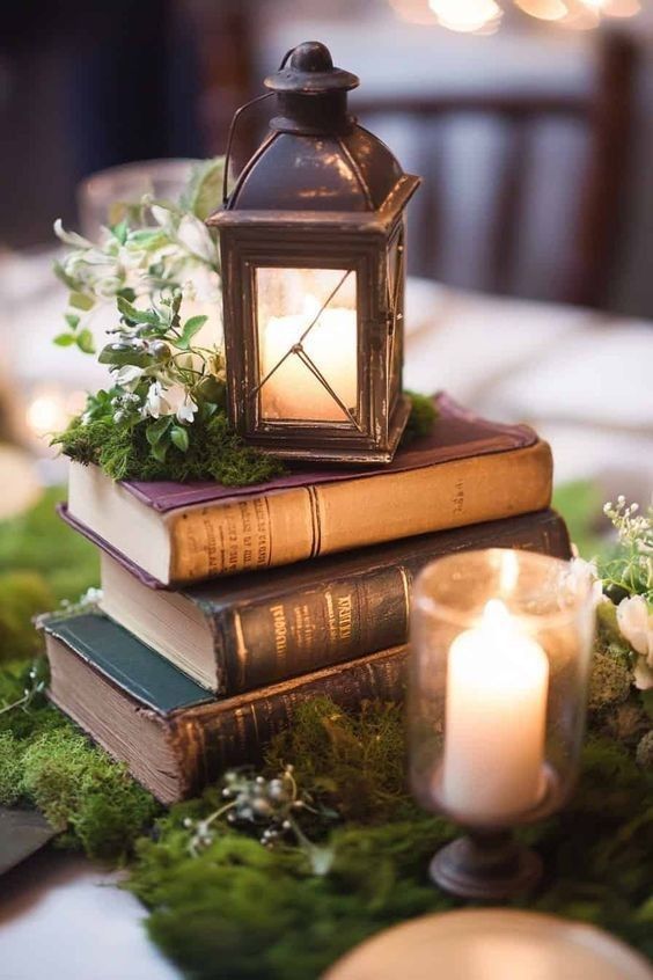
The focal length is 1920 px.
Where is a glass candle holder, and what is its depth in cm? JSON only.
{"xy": [496, 704], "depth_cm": 77.0}
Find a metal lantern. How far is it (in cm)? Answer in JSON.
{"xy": [316, 275], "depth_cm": 85.6}
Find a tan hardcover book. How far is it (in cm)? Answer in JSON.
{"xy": [314, 504], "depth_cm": 87.3}
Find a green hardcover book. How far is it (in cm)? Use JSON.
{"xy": [183, 708], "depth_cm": 84.7}
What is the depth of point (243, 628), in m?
0.843
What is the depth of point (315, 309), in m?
0.866
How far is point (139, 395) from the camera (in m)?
0.889
